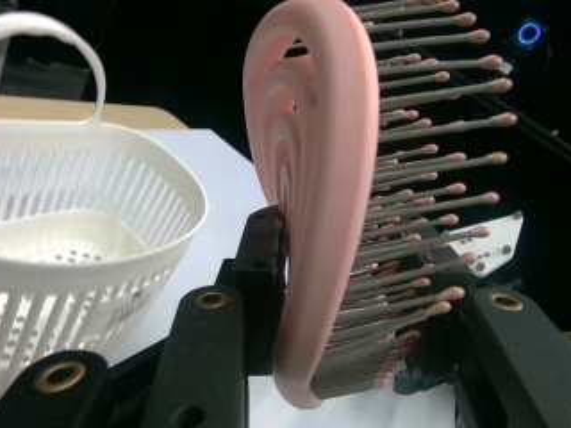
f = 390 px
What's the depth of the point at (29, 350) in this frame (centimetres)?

Depth: 17.9cm.

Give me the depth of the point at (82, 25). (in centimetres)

Depth: 210.5cm.

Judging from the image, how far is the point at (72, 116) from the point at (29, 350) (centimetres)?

Close to 39.7cm.

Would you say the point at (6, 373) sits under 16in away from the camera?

Yes

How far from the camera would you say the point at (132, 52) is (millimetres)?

Somewhere near 1519mm.

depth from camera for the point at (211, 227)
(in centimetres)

Close to 42.3cm.

